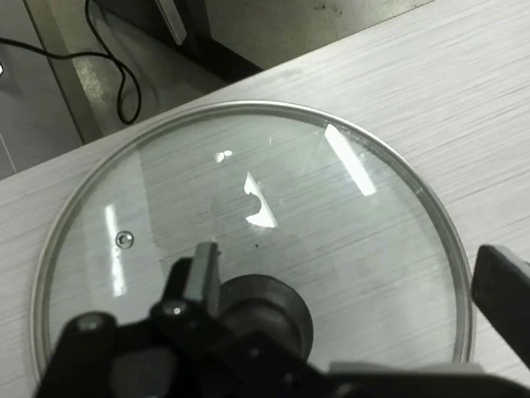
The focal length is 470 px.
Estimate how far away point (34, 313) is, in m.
0.278
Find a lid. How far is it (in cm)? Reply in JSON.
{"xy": [262, 178], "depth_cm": 27.9}
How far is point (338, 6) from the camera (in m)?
1.209
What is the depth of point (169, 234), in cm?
28.0
